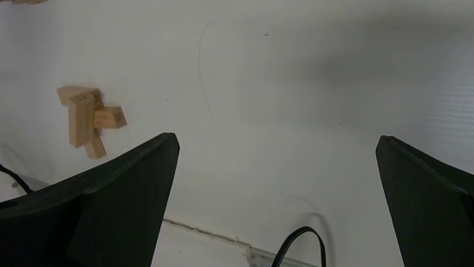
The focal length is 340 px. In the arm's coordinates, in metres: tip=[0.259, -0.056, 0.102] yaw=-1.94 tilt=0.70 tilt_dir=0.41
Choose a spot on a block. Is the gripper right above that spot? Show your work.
Block: pixel (107, 117)
Spot straight below the gripper: (359, 71)
Error right in the image ≈ -0.303 m
Error up in the image ≈ -0.103 m
Image right, in the arm's axes = (cos(yaw), sin(yaw)) = (cos(-1.94), sin(-1.94)) = (-0.361, -0.933)
Image up, in the arm's axes = (-sin(yaw), cos(yaw)) = (0.933, -0.361)
Move = error right · image right + error up · image up = -0.303 · (-0.361, -0.933) + (-0.103) · (0.933, -0.361) = (0.013, 0.320) m
New position = tip + move = (0.259, -0.056) + (0.013, 0.320) = (0.272, 0.264) m
Length of the move = √(0.013² + 0.320²) = 0.320 m
Lined up (within 0.02 m)? 0.320 ≥ 0.02, so no
